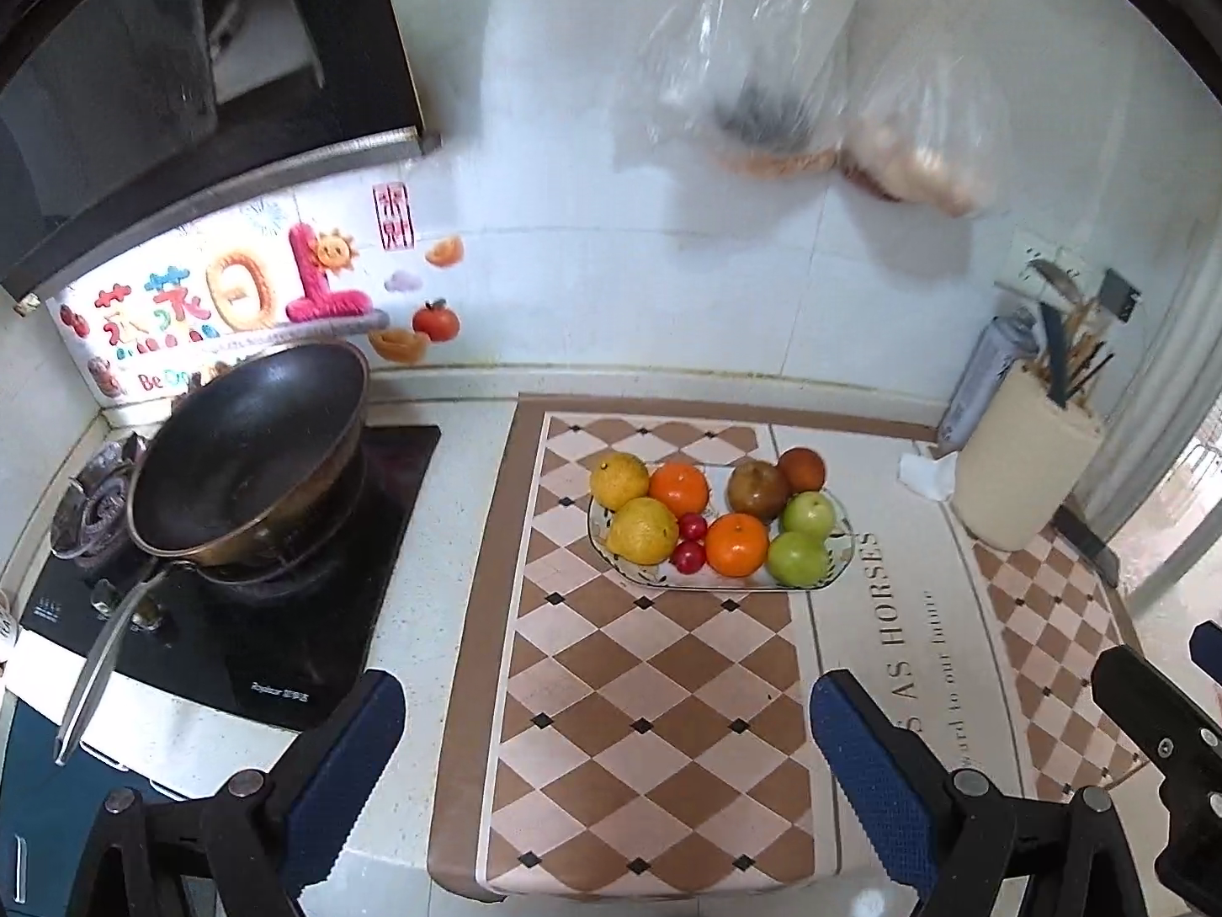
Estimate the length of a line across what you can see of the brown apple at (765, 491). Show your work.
Physical size ≈ 6.4 cm
Edges: (729, 479), (788, 500)
Apparent size = √((788 - 729)² + (500 - 479)²) = 63 px
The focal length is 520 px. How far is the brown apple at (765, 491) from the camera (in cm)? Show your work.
Distance = focal length · physical size / apparent size = 520 · 6.4 / 63 = 52.8 cm
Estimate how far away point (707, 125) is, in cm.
30.3
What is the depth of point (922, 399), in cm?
64.2
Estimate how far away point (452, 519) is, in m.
0.545
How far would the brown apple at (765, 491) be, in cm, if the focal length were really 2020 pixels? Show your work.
Distance = focal length · physical size / apparent size = 2020 · 6.4 / 63 = 205.2 cm
